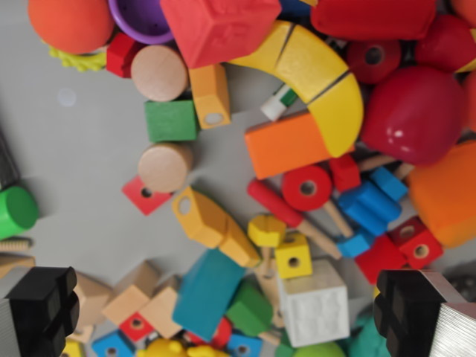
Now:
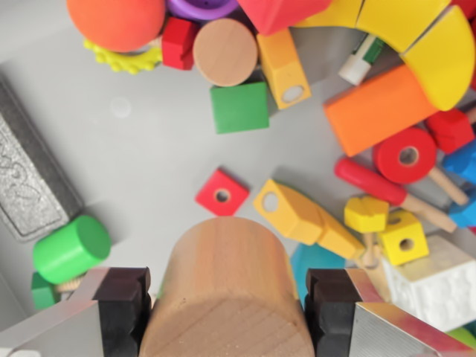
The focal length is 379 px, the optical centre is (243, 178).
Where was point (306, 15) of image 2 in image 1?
[230, 57]
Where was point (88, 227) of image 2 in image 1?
[18, 198]
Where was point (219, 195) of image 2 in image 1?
[144, 191]
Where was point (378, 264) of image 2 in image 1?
[273, 275]
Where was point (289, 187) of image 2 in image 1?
[207, 195]
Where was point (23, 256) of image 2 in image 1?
out of view
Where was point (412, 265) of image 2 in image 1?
[296, 280]
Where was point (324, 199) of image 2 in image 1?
[236, 212]
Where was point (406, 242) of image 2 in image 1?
[294, 260]
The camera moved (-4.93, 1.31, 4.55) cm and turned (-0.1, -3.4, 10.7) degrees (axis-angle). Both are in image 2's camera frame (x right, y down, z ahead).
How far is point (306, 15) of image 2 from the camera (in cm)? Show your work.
Same point in image 1: (230, 57)
Lens distortion: small
Corrected for the turn = (230, 57) rotated by (0.1, 3.4, -10.7) degrees = (230, 59)
Parallax in x = 230 - 306 = -76 px
Pixels from centre = 230 - 243 = -13 px
Depth = (focal length * move right - pixels from centre * move ahead) / parallax = (379 * (-4.93) - (-13) * 4.55) / (-76) = (-1868.47 - (-59.15)) / (-76) = -1809.32 / (-76) = 23.8 cm
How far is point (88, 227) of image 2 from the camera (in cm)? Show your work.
Same point in image 1: (18, 198)
Lens distortion: small
Corrected for the turn = (18, 198) rotated by (0.1, 3.4, -10.7) degrees = (55, 235)
Parallax in x = 55 - 88 = -33 px
Pixels from centre = 55 - 243 = -188 px
Depth = (focal length * move right - pixels from centre * move ahead) / parallax = (379 * (-4.93) - (-188) * 4.55) / (-33) = (-1868.47 - (-855.4)) / (-33) = -1013.07 / (-33) = 30.7 cm
